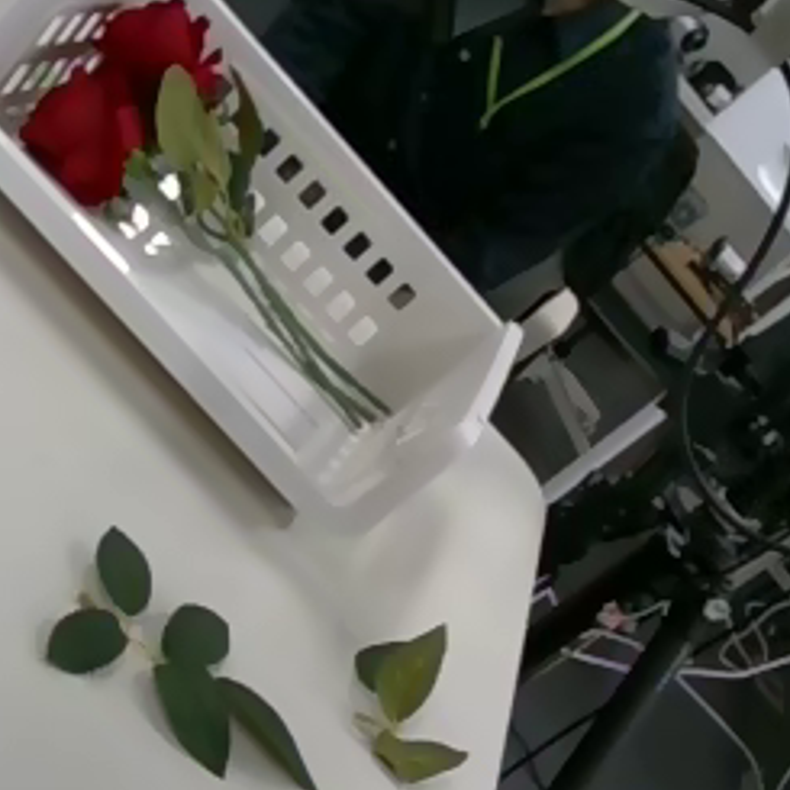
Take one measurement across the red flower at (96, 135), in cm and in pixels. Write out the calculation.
Real span ~ 6.0 cm
Edges: (51, 90), (124, 163)
Span in pixels = sqrt((124 - 51)**2 + (163 - 90)**2) = 103 px
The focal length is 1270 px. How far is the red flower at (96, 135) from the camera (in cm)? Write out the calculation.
Distance = focal length * real span / span in pixels = 1270 * 6.0 / 103 = 74.0 cm
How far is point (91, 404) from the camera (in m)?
0.681
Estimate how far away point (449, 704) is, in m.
0.780
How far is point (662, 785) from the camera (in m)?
2.877
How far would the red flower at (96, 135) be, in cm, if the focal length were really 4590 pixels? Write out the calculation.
Distance = focal length * real span / span in pixels = 4590 * 6.0 / 103 = 267.4 cm
